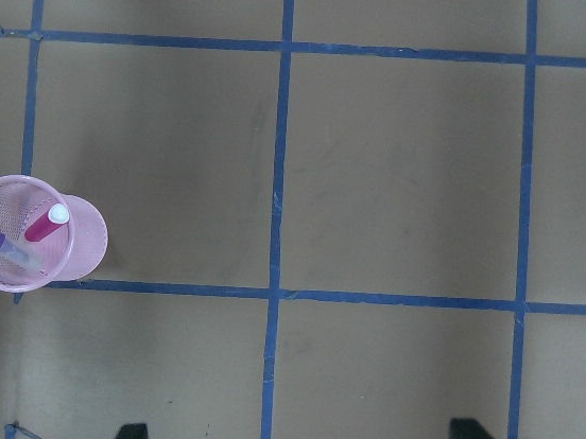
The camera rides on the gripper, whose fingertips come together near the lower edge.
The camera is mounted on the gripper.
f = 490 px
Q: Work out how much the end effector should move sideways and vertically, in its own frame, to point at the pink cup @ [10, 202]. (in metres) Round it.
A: 0.23m to the left; 0.07m up
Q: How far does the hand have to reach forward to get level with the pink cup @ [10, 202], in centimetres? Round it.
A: 27cm
